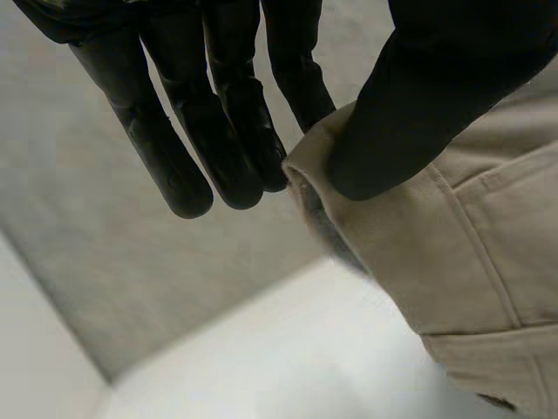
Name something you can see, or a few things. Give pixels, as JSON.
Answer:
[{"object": "shorts", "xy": [453, 253]}]

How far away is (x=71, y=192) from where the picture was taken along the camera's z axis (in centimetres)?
62.5

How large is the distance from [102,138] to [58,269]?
0.848 feet

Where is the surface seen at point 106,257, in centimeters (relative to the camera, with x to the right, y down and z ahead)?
(-33.0, 8.5, 65.0)

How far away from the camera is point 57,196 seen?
2.037 feet

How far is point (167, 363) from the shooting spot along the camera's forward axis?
0.636 m

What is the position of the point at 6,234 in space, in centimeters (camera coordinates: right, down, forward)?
(-49.4, 4.0, 61.2)

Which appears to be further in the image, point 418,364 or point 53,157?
point 53,157

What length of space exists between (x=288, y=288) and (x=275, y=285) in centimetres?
3.2

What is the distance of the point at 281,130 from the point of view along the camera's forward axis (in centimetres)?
68.7

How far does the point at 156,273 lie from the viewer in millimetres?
671

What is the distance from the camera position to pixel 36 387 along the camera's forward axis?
0.515 m

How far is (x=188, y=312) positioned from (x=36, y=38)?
0.565m

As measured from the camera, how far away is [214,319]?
69.3 centimetres

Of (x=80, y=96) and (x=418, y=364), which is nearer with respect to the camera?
(x=418, y=364)

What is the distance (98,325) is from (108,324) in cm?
1.9

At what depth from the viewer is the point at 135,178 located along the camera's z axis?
0.643 metres
